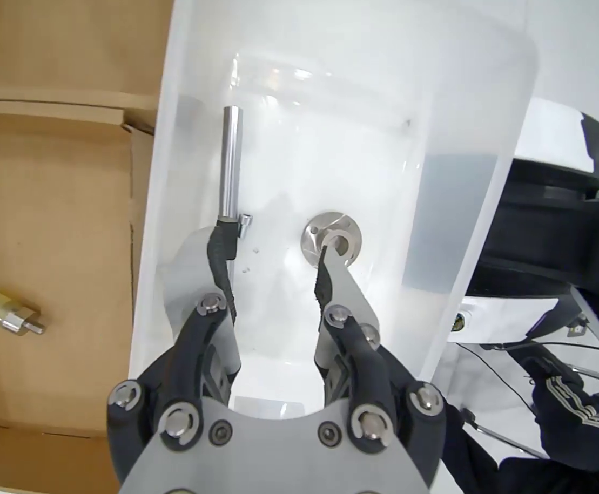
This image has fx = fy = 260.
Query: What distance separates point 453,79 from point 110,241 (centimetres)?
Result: roughly 33.9 cm
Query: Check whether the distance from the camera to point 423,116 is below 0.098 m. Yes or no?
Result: no
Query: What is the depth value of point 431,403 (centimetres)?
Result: 7.2 cm, roughly.
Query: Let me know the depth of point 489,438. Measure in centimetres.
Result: It's roughly 111.9 cm from the lens.
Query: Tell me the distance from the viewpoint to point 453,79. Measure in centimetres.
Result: It's 23.8 cm away.
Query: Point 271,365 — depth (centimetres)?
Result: That's 26.3 cm.
